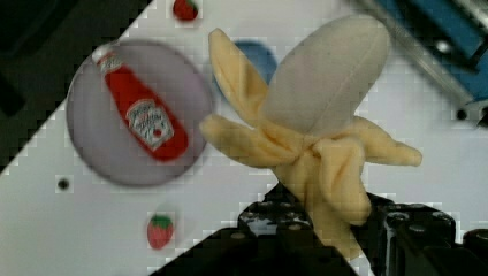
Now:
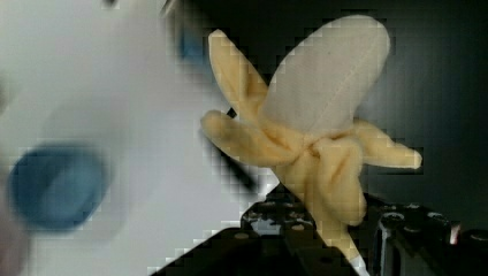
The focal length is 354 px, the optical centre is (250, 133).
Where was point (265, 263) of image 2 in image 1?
on the gripper
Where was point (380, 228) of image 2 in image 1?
on the gripper
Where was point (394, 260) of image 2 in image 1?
on the gripper
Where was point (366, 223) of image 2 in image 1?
on the gripper
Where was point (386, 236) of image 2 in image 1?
on the gripper
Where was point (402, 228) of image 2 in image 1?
on the gripper
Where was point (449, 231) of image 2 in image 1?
on the gripper
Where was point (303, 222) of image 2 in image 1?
on the gripper
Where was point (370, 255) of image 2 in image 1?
on the gripper
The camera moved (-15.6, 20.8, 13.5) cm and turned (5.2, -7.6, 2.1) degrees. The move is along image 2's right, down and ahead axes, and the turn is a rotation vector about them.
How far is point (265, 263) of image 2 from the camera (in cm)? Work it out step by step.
Match in image 1: it moves with the camera, so can't triangulate
Depth ≈ 10.6 cm
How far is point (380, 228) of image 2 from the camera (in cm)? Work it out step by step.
Match in image 1: it moves with the camera, so can't triangulate
Depth ≈ 13.2 cm
